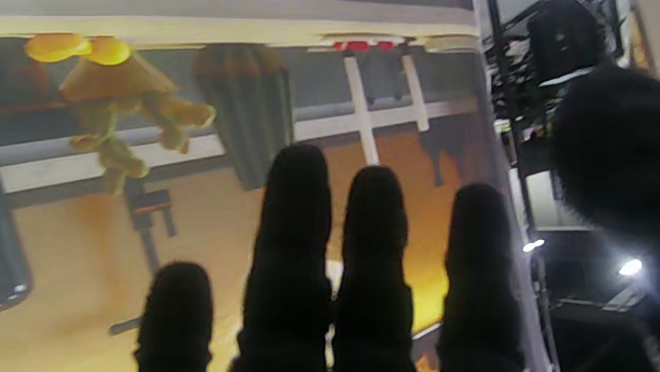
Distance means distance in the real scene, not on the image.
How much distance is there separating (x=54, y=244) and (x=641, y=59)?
1.224 m

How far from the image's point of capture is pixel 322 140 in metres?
0.694

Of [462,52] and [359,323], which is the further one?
[462,52]

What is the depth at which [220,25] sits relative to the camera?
0.613 metres

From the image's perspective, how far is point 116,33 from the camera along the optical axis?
1.799 feet

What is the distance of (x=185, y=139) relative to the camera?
58.5 cm

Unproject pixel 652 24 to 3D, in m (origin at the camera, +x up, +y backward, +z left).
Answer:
(0.384, -1.023, -0.766)

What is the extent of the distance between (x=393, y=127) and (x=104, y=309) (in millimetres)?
492

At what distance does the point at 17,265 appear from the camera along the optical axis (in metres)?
0.490

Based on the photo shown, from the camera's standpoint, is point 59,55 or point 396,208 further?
point 59,55

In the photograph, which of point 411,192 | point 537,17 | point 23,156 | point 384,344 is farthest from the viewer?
point 537,17

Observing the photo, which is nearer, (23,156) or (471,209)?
(471,209)

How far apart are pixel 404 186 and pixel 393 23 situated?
0.272 m

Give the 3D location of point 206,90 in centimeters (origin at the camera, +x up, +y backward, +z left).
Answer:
(11.8, -60.1, 15.2)

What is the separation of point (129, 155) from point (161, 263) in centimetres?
13.1

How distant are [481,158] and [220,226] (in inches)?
21.26

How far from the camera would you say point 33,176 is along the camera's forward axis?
50.2 cm

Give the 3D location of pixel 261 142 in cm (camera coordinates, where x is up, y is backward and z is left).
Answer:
(5.8, -63.8, 9.1)

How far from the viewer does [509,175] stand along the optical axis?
93.6 cm

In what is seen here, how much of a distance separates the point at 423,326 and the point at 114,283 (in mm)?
500

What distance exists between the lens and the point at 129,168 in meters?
0.549

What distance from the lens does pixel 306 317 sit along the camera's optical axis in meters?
0.103

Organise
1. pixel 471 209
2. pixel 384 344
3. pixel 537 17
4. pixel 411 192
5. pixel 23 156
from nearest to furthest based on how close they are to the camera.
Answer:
pixel 384 344, pixel 471 209, pixel 23 156, pixel 411 192, pixel 537 17
